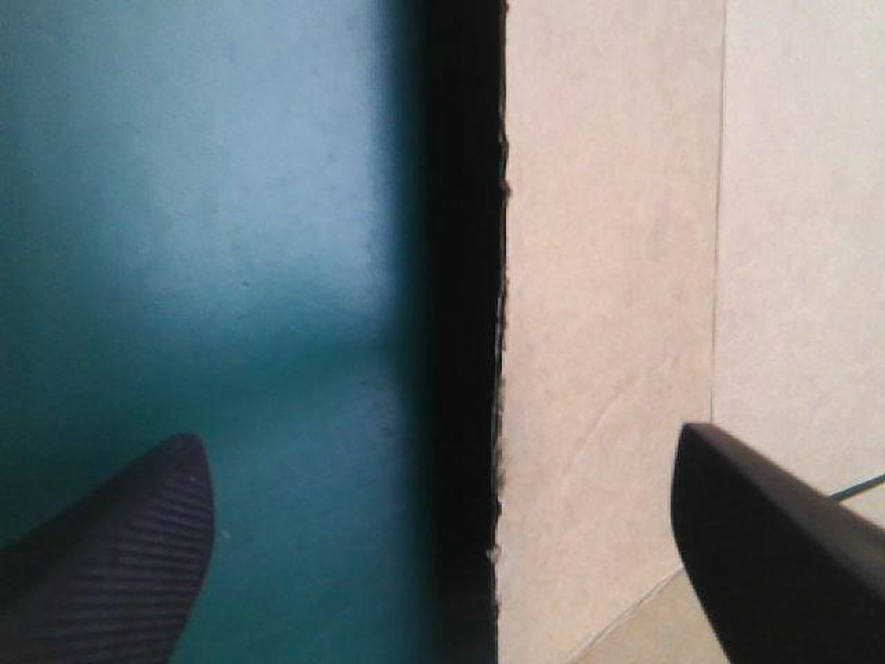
To grasp the teal-green cover at [209, 208], the jaws have to slide left.
Measured from the camera, the teal-green cover at [209, 208] is 13.6 centimetres away.
In image space, the end effector points at the teal-green cover at [209, 208] after moving up.
